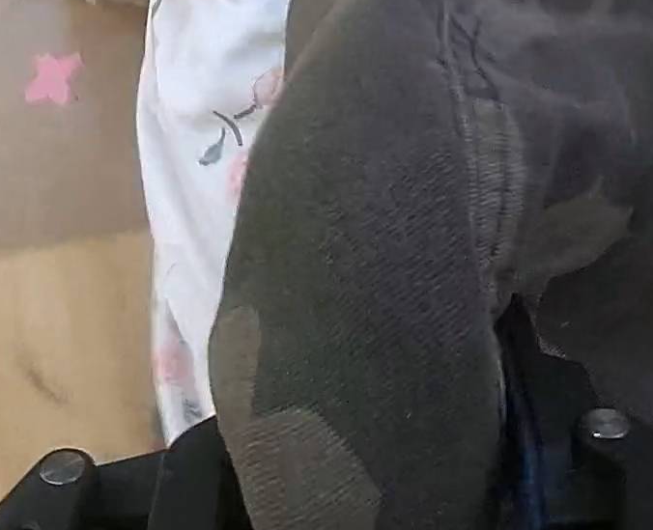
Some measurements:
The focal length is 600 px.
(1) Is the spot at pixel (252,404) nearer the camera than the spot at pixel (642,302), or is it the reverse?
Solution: spot at pixel (252,404)
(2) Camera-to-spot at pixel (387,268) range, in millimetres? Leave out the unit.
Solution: 87
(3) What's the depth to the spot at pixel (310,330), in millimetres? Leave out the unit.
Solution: 82
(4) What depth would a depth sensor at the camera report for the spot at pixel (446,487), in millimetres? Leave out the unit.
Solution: 80
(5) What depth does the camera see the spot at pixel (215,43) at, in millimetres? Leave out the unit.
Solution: 205
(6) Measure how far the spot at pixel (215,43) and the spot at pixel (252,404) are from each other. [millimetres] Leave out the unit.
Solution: 162
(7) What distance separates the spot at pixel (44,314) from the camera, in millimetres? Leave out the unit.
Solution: 555
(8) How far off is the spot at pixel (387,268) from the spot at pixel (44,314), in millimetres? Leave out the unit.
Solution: 556
